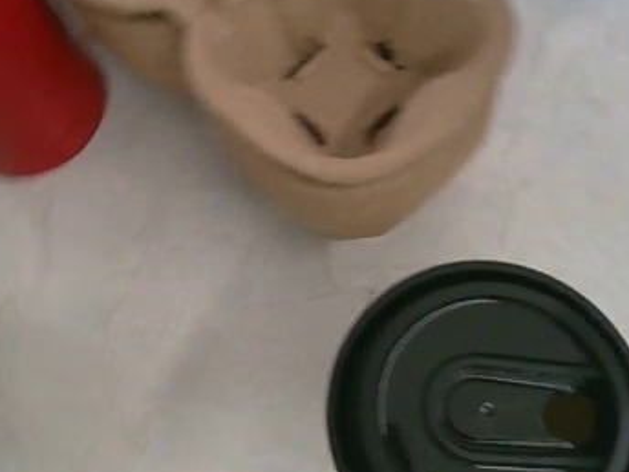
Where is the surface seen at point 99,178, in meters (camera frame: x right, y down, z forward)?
(-0.113, -0.030, 0.371)

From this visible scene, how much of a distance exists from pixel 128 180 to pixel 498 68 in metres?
0.197

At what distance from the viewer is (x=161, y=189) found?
36.5cm

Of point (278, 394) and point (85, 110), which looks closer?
point (278, 394)

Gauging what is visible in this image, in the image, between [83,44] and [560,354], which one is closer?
[560,354]

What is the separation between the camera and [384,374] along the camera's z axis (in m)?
0.199

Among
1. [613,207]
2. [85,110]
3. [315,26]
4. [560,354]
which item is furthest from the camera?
[85,110]

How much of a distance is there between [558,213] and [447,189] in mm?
52

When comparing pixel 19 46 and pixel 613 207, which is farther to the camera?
pixel 613 207

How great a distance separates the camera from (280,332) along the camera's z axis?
0.335 meters

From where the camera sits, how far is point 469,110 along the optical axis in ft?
0.826

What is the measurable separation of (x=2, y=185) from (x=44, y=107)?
0.213 ft

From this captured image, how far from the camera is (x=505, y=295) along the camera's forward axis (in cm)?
20.6

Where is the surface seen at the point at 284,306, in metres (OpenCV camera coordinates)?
(-0.015, 0.033, 0.338)

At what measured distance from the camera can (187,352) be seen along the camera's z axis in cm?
33.5

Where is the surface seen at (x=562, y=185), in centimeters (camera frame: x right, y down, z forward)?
(11.5, -2.3, 34.7)

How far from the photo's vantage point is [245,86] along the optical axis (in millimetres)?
263

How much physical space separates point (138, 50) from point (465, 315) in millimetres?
188

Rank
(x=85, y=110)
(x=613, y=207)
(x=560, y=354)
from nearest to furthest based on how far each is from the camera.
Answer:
(x=560, y=354) < (x=613, y=207) < (x=85, y=110)

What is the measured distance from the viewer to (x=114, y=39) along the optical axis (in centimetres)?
30.8

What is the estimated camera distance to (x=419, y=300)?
207 millimetres

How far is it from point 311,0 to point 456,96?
0.083 metres

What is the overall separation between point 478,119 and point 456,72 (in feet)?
0.080
